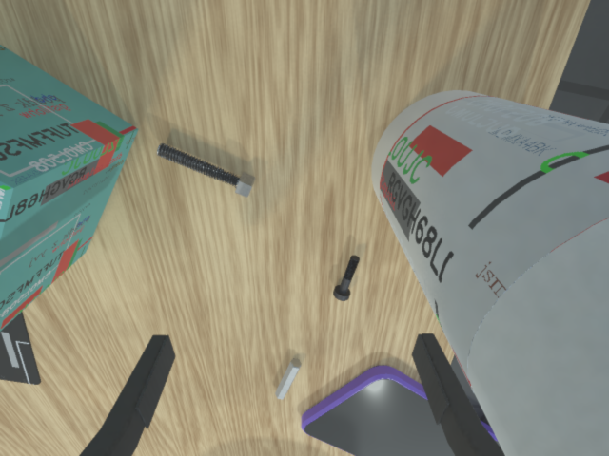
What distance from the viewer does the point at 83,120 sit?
0.295 feet

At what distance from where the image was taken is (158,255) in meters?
0.133

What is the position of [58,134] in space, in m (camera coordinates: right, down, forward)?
(-0.063, -0.024, 0.079)

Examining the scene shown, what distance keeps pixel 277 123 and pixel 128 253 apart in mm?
86

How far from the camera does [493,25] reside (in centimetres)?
9.1

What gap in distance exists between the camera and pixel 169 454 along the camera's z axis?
22.0 centimetres

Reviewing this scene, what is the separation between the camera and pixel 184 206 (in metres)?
0.121

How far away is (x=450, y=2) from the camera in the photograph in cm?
8.8

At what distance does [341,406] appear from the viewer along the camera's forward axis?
175mm

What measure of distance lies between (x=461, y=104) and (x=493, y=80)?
1.13 inches

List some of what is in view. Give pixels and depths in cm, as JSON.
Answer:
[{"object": "bolt", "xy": [343, 288], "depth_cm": 13.5}, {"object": "phone", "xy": [379, 417], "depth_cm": 18.1}, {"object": "bottle", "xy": [510, 257], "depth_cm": 4.1}]

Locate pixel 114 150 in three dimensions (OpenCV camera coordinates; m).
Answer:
(-0.060, -0.024, 0.096)

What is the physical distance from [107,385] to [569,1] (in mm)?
263

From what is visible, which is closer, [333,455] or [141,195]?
[141,195]

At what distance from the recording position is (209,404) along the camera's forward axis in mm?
188

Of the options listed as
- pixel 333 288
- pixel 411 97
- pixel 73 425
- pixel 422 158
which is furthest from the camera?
pixel 73 425

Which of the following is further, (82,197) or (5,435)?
(5,435)

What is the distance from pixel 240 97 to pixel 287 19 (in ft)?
0.088
